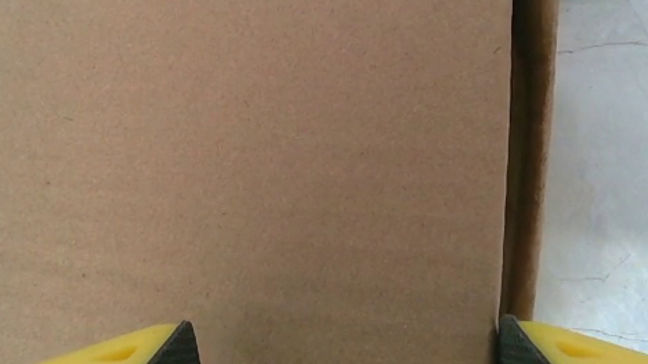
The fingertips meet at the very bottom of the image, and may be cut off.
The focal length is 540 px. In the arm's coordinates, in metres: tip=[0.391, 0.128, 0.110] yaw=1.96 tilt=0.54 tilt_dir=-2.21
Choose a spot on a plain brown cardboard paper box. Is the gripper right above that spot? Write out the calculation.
Plain brown cardboard paper box: at (212, 51)
Going straight down, the gripper lands at: (345, 351)
Error right in the picture ≈ -0.032 m
Error up in the picture ≈ 0.055 m
Picture right, in the arm's axes = (cos(yaw), sin(yaw)) = (cos(1.96), sin(1.96)) = (-0.379, 0.925)
Picture up, in the arm's axes = (-sin(yaw), cos(yaw)) = (-0.925, -0.379)
Move = error right × picture right + error up × picture up = -0.032 × (-0.379, 0.925) + 0.055 × (-0.925, -0.379) = (-0.039, -0.050) m
Target = tip + move = (0.391, 0.128) + (-0.039, -0.050) = (0.352, 0.078) m
Distance to move = √((-0.039)² + (-0.050)²) = 0.063 m
Lined up (within 0.02 m)? 0.063 ≥ 0.02, so no
